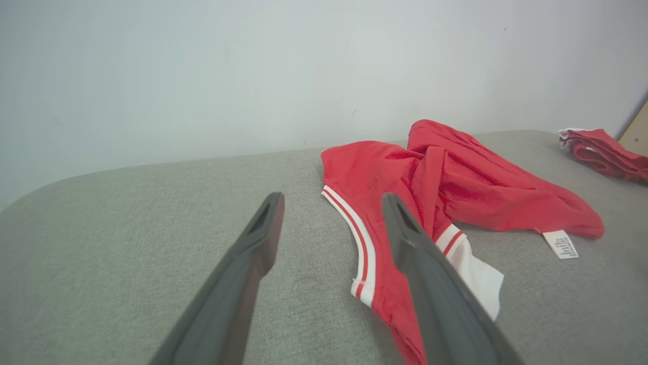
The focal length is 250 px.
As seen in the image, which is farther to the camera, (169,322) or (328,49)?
(328,49)

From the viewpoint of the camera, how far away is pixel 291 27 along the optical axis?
47.1 cm

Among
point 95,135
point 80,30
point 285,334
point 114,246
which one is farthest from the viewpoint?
point 95,135

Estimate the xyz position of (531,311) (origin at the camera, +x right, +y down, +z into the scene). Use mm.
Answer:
(175, 115, 197)

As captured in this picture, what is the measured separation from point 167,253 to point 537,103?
1031mm

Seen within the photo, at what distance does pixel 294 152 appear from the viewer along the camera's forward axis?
422 millimetres

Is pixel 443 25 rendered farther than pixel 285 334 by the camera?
Yes

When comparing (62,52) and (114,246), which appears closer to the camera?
(114,246)

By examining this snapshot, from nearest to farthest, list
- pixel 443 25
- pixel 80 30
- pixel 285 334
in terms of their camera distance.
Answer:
pixel 285 334 → pixel 80 30 → pixel 443 25

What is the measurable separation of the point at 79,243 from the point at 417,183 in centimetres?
35.9

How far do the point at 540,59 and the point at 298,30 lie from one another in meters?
0.697

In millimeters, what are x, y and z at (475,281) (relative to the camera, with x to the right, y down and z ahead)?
(129, 91, 204)

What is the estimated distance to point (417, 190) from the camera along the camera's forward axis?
9.94 inches

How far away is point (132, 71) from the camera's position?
0.437 meters

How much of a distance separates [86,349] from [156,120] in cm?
43.5

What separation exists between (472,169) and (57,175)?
2.518ft

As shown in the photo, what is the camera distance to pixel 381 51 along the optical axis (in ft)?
1.781

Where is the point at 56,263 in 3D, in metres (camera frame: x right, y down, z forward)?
(-0.258, 0.087, 0.223)

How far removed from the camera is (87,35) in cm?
39.2

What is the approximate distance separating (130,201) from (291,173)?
204 mm

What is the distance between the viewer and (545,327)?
187 millimetres

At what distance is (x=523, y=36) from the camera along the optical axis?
618 millimetres

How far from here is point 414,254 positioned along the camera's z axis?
0.076 metres
